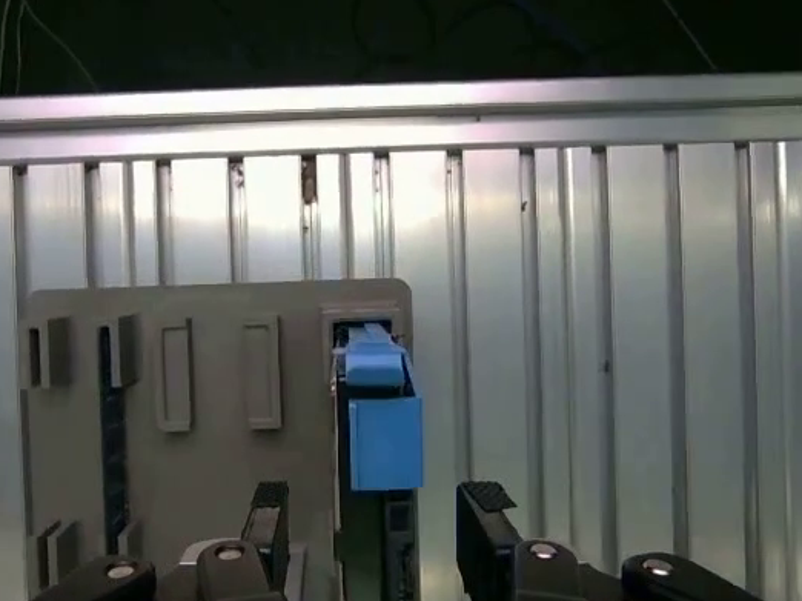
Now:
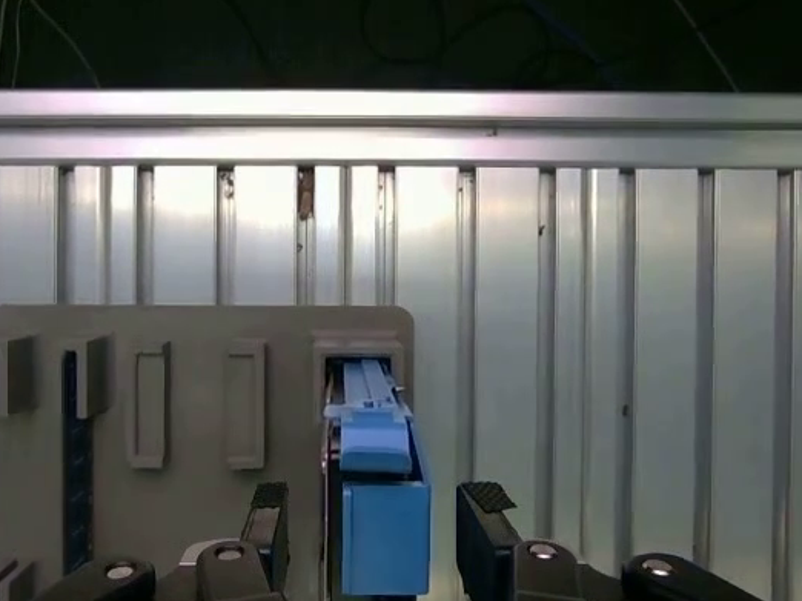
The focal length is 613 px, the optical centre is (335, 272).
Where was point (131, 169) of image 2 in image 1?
[150, 164]
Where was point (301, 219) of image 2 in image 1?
[306, 203]
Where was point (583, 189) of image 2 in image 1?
[559, 167]
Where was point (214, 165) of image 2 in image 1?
[225, 157]
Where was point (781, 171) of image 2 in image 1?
[738, 144]
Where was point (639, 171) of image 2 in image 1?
[610, 148]
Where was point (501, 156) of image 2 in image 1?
[484, 139]
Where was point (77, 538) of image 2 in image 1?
[115, 496]
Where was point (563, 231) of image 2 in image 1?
[543, 206]
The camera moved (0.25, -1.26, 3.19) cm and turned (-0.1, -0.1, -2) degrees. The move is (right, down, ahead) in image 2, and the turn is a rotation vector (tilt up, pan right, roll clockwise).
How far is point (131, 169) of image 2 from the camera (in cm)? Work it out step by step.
Match in image 1: (150, 164)
Lens distortion: small
Without the rotation = (150, 164) rotated by (0.1, 0.1, 2) degrees = (155, 157)
Disparity in x = 155 - 131 = 24 px
Pixels from centre = 155 - 335 = -180 px
Depth = (focal length × move right - pixels from centre × move ahead) / disparity = (613 × 0.25 - (-180) × 3.19) / 24 = (153.25 - (-574.2)) / 24 = 727.45 / 24 = 30.3 cm
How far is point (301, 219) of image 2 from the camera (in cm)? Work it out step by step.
Match in image 1: (306, 203)
Lens distortion: small
Without the rotation = (306, 203) rotated by (0.1, 0.1, 2) degrees = (310, 201)
Disparity in y = 201 - 219 = -18 px
Pixels from centre = 201 - 272 = -71 px
Depth = (focal length × move down - pixels from centre × move ahead) / disparity = (613 × (-1.26) - (-71) × 3.19) / (-18) = (-772.38 - (-226.49)) / (-18) = -545.89 / (-18) = 30.3 cm
